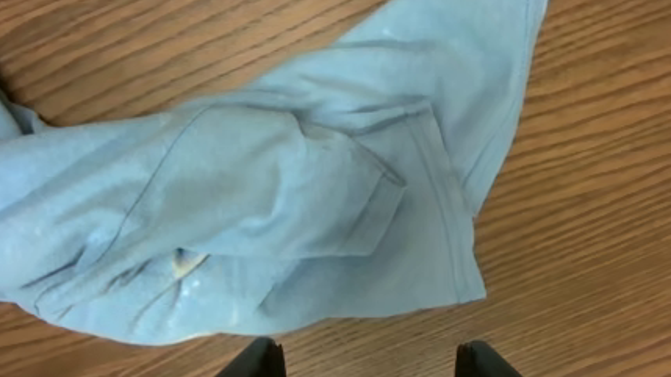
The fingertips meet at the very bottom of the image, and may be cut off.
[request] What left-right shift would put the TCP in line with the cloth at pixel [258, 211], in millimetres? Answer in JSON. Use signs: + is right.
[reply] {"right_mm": -51}
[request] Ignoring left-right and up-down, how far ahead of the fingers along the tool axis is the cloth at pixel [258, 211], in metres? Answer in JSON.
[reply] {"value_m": 0.135}
